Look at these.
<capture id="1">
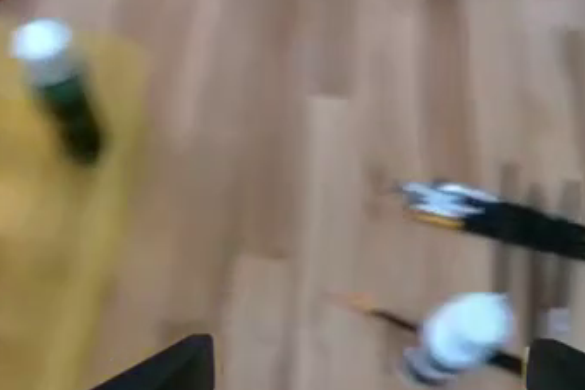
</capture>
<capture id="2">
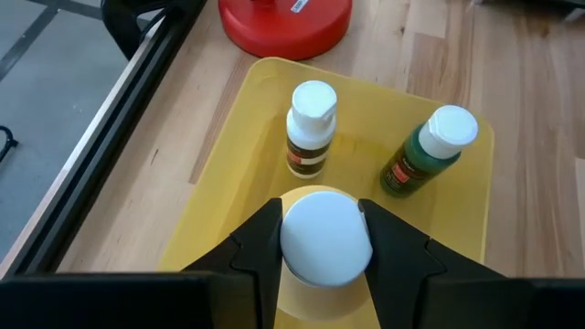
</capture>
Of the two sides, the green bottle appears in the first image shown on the left.
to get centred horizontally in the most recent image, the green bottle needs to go left.
